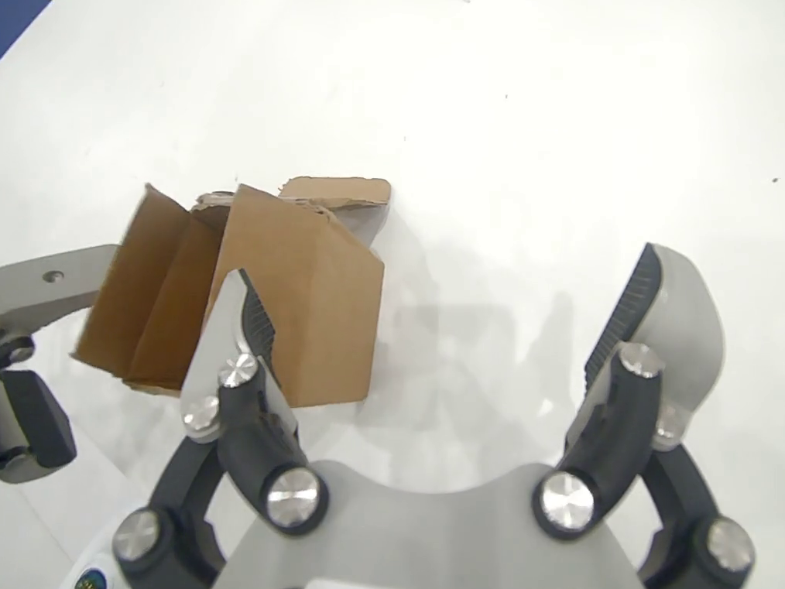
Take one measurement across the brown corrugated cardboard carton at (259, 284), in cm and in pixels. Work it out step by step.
Real size ≈ 12.8 cm
Opposite edges: (109, 269), (379, 297)
Size in the image = √((379 - 109)² + (297 - 269)²) = 271 px
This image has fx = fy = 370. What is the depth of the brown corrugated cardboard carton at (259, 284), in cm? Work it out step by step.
Distance from the camera = focal length × real size / size in the image = 370 × 12.8 / 271 = 17.5 cm
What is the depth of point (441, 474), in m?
0.189
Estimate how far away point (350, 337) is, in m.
0.187
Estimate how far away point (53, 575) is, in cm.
19.6
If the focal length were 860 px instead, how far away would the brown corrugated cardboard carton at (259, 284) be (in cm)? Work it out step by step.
Distance from the camera = focal length × real size / size in the image = 860 × 12.8 / 271 = 40.6 cm
